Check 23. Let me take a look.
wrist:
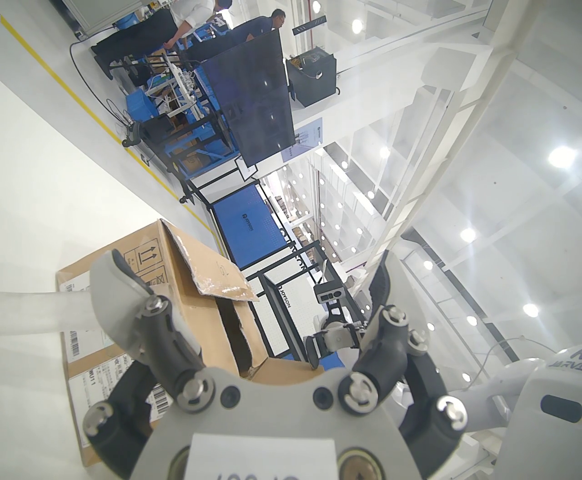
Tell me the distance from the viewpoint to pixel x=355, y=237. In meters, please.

Approximately 8.35m.

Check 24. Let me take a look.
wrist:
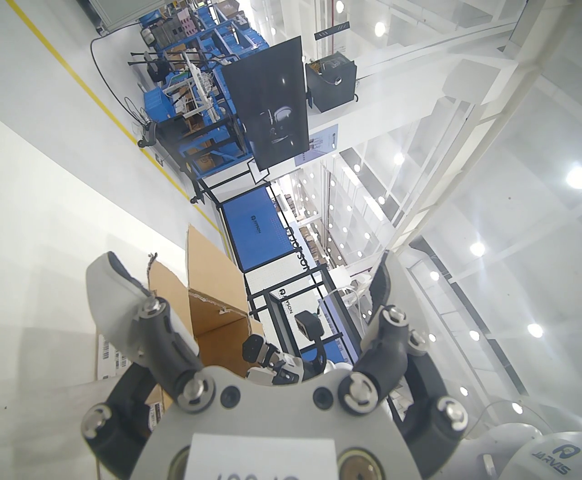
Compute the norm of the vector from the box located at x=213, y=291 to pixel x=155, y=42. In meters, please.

Approximately 5.26m.

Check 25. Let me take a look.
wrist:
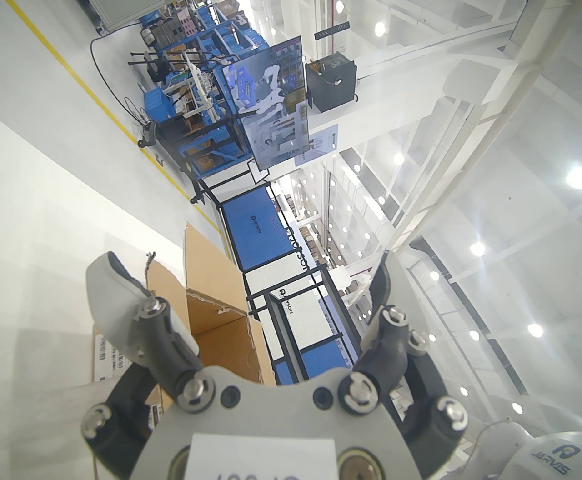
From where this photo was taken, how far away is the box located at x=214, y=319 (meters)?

Approximately 0.51m.

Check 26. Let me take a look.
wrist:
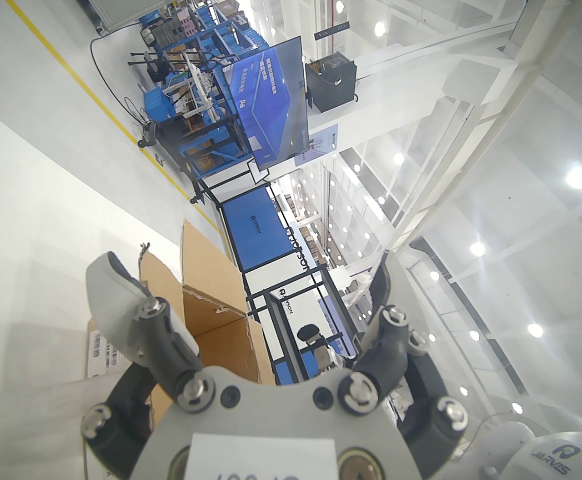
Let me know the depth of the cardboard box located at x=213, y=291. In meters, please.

Approximately 0.41m.

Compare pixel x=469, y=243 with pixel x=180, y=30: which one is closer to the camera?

Pixel x=180, y=30.

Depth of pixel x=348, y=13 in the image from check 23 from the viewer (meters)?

Approximately 6.52m.

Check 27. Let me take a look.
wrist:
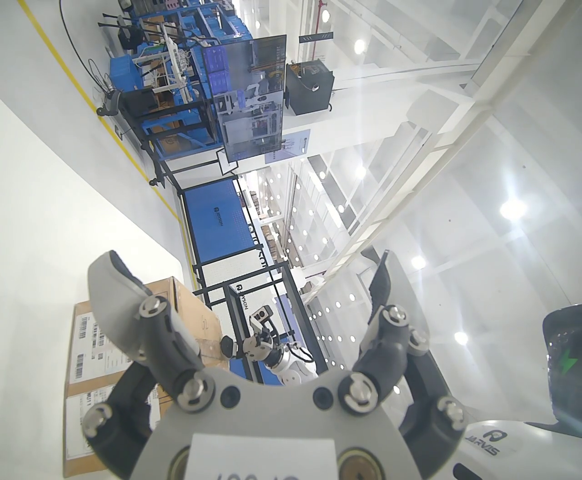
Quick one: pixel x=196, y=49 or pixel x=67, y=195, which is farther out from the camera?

Pixel x=196, y=49.

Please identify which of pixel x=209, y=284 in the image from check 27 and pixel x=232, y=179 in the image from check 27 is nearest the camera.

Pixel x=209, y=284 in the image from check 27.

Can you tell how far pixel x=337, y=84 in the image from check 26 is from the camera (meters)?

Approximately 3.30m.

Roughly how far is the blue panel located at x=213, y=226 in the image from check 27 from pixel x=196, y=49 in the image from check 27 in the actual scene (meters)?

Approximately 2.60m.

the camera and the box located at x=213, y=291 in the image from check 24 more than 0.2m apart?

Yes.

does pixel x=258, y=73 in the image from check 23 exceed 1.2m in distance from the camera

Yes.

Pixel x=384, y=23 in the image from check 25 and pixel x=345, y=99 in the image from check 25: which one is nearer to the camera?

Pixel x=345, y=99 in the image from check 25.

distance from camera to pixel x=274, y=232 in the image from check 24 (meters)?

Approximately 3.80m.

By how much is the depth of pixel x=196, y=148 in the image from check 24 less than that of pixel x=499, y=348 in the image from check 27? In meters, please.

1.06m.

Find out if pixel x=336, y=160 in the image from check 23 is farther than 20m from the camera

No.

